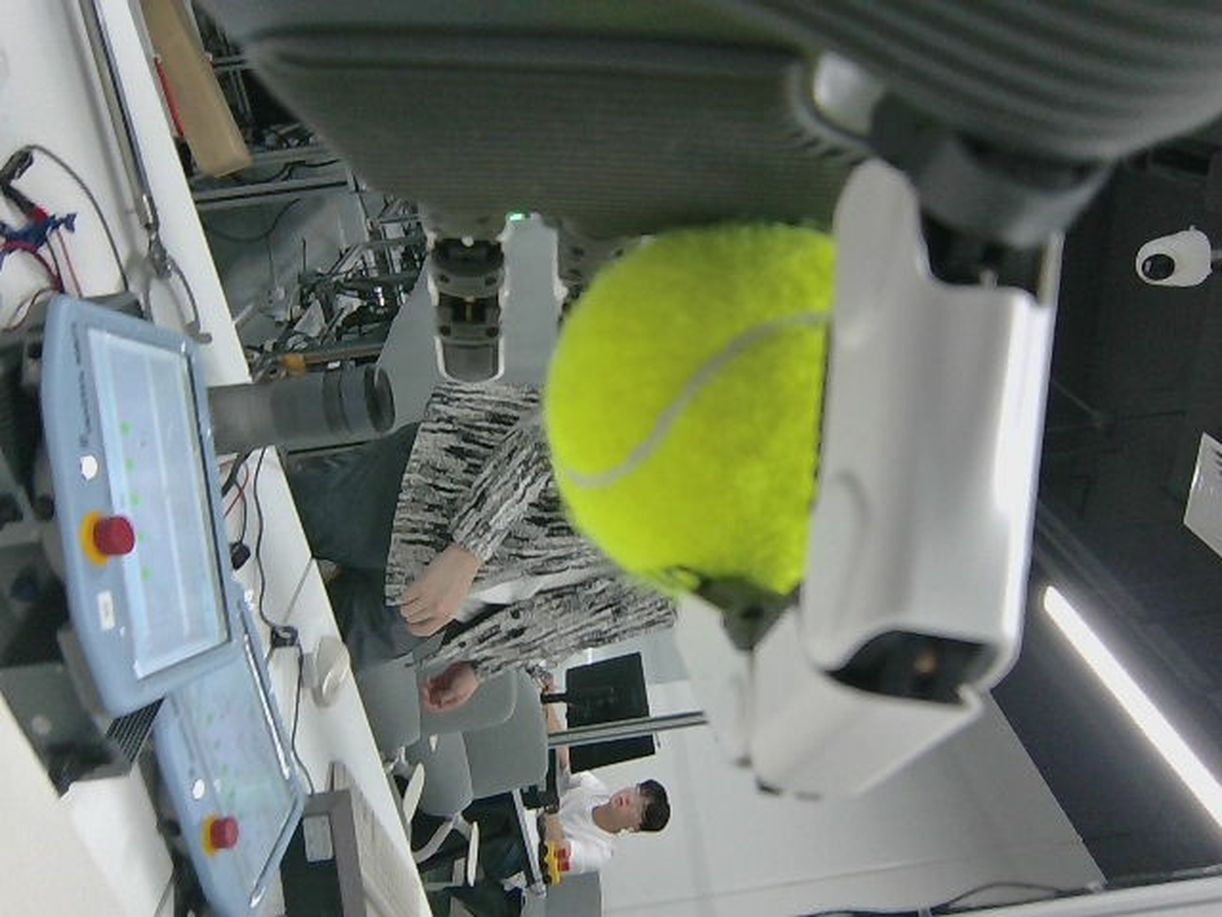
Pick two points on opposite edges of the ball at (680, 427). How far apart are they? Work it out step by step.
True span ~ 4.5 cm
Endpoints: (666, 592), (698, 231)
Span in pixels = sqrt((698 - 666)**2 + (592 - 231)**2) = 362 px
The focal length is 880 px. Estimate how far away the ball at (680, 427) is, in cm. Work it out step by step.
Depth = focal length * true span / span in pixels = 880 * 4.5 / 362 = 10.9 cm
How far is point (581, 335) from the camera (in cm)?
10.7
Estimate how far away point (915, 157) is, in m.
0.065
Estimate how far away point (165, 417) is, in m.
0.676
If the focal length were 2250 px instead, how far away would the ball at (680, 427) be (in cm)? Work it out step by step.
Depth = focal length * true span / span in pixels = 2250 * 4.5 / 362 = 28.0 cm
